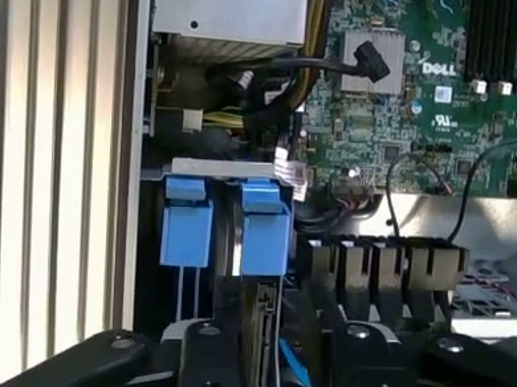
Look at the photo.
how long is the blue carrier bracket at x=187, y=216 4.0 cm
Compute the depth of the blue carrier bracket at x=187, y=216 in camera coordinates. 22.7 cm
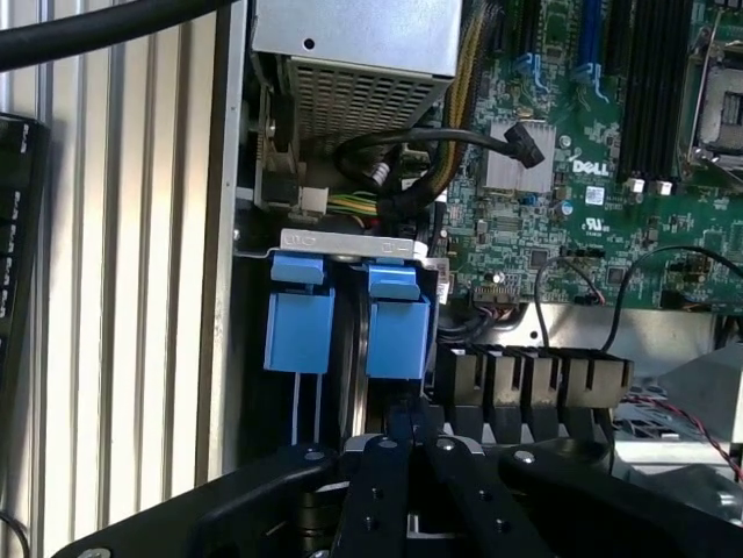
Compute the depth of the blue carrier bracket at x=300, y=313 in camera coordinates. 15.2 cm
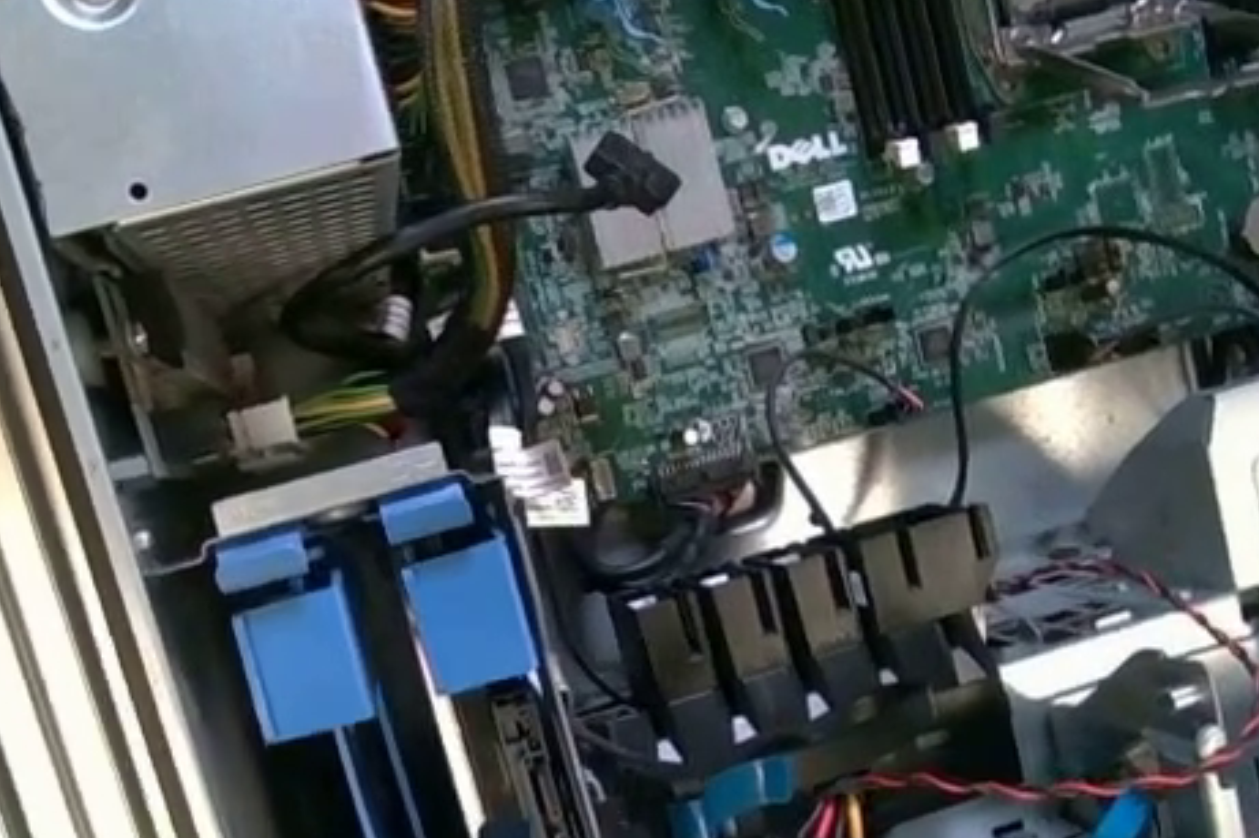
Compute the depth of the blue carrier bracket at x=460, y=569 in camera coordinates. 20.7 cm
